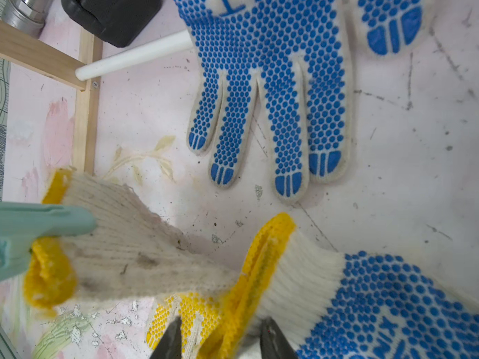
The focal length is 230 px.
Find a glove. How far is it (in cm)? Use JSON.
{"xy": [270, 46], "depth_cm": 14.3}
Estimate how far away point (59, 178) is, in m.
0.097
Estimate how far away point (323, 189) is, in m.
0.139
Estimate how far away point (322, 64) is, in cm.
13.4
